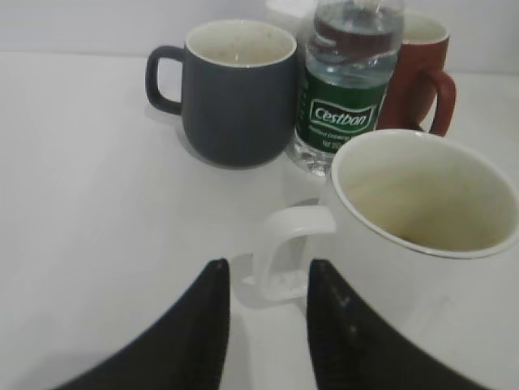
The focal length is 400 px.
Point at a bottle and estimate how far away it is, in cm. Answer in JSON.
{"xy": [353, 42], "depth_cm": 23.9}
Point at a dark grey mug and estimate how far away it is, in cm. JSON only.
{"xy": [237, 107], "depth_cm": 26.7}
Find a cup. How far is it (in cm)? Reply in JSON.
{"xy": [418, 80], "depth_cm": 31.0}
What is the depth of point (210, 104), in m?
0.270
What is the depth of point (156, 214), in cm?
26.6
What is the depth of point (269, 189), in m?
0.290
